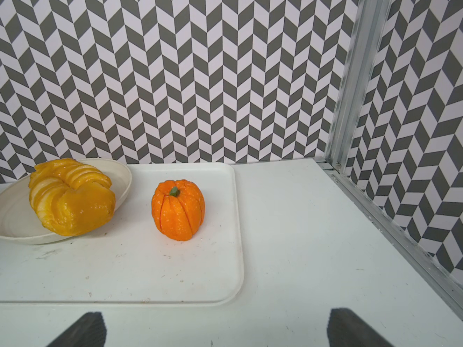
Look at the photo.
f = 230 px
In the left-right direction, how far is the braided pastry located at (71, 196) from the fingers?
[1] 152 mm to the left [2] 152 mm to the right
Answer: 1
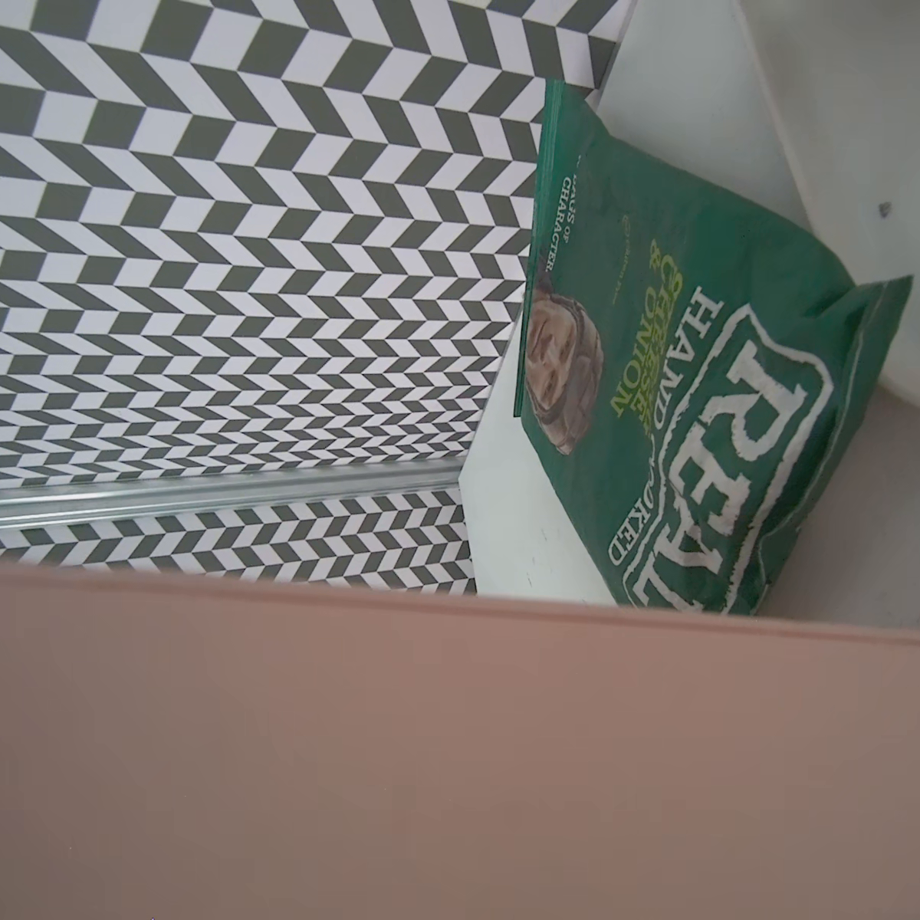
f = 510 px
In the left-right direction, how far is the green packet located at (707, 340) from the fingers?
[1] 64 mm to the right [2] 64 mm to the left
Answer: 1
